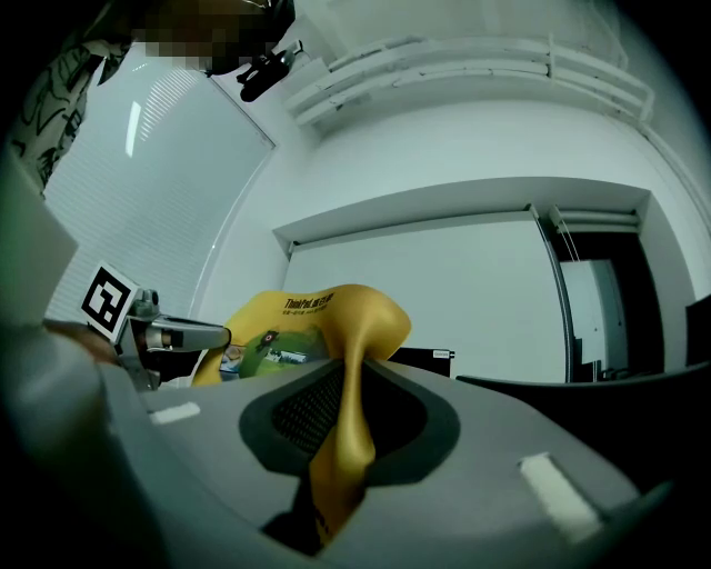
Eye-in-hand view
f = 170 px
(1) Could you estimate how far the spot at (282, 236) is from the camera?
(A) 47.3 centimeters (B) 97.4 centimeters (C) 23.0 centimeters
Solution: B
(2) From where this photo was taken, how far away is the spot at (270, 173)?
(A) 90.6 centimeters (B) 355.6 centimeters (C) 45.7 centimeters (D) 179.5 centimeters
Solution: A
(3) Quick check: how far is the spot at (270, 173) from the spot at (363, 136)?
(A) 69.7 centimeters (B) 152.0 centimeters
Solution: A
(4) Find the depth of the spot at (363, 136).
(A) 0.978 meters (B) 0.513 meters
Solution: A
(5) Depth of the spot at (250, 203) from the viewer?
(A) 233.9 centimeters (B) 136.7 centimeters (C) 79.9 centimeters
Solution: C
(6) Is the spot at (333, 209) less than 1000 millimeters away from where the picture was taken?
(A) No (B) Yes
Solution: B
